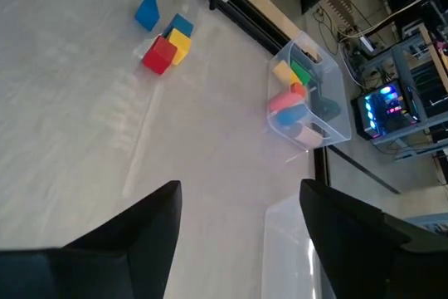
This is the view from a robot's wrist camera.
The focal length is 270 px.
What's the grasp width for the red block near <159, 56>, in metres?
0.031 m
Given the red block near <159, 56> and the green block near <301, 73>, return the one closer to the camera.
The red block
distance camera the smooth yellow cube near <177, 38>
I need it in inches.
14.1 in
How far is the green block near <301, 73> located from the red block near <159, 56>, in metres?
0.331 m
